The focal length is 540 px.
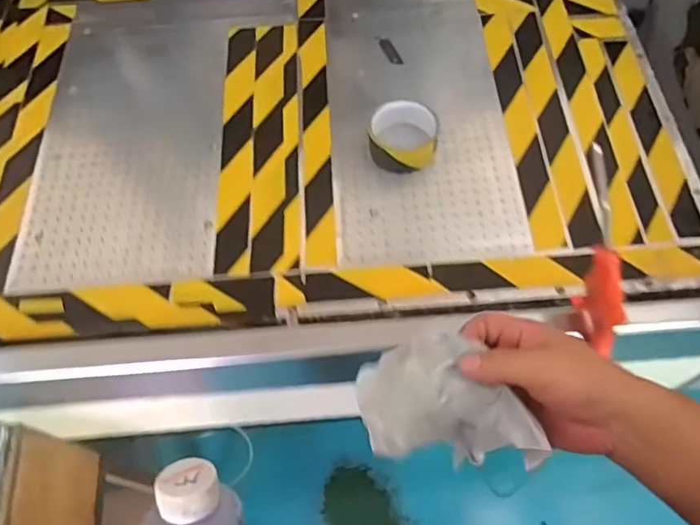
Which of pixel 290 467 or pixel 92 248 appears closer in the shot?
pixel 92 248

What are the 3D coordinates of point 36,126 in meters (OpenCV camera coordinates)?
(-0.409, -0.178, 0.734)

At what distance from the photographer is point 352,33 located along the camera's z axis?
2.642ft

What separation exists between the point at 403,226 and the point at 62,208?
16.02 inches

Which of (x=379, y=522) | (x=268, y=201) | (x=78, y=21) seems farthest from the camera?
(x=379, y=522)

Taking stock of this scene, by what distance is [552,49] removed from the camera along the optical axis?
76.6 centimetres

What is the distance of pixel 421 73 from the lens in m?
0.753

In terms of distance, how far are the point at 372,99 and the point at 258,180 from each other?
19.9 centimetres

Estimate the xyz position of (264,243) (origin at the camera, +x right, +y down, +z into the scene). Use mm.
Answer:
(-98, -22, 633)

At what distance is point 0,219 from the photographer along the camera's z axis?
66.5 cm

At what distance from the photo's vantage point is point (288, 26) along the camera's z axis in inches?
31.55

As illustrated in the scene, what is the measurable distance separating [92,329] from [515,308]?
461mm

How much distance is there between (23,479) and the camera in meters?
0.628

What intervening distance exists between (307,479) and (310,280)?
2.762 feet

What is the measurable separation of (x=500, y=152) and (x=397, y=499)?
0.934 metres

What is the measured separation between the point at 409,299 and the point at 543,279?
0.498ft

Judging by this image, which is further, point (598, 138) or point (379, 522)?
point (379, 522)

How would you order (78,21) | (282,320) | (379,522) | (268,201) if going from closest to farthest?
(282,320), (268,201), (78,21), (379,522)

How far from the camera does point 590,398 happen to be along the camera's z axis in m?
0.342

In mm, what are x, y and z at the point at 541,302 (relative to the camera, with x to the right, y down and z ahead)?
(213, 44, 593)

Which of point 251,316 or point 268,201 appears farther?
point 268,201

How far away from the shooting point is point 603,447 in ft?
1.181

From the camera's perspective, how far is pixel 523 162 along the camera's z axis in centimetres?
67.5
